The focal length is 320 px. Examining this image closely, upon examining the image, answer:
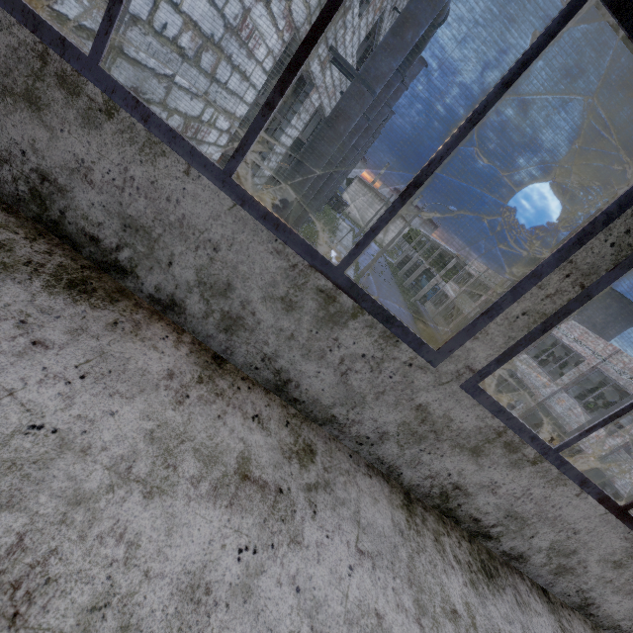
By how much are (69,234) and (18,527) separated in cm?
142

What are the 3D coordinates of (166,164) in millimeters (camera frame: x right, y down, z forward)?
(-721, -731, 1523)

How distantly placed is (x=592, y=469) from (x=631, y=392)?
4430 millimetres

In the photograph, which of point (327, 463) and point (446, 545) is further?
point (446, 545)

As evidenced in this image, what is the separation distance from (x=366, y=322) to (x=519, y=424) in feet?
3.76

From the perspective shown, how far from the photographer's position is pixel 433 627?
152cm

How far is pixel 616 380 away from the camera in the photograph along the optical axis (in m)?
16.7

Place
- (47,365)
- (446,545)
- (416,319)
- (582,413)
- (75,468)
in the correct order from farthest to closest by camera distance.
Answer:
(416,319), (582,413), (446,545), (47,365), (75,468)

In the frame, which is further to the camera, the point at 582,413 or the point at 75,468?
the point at 582,413

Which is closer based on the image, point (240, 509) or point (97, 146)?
point (240, 509)

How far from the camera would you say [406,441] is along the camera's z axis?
2039 mm

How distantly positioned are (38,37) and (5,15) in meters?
0.15

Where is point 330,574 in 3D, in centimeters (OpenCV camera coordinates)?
(6, 111, 137)

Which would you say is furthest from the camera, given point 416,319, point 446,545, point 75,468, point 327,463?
point 416,319

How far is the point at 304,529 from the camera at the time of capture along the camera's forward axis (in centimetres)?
144

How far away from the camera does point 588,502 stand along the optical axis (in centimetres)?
209

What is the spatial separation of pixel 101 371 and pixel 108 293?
53 centimetres

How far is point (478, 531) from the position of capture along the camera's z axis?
2.30 m

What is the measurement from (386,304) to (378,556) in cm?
2998

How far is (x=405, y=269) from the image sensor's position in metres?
53.1

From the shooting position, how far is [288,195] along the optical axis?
7.67m

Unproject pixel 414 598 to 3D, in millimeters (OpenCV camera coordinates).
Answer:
(489, 1402, 1571)

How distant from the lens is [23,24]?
1.36 meters
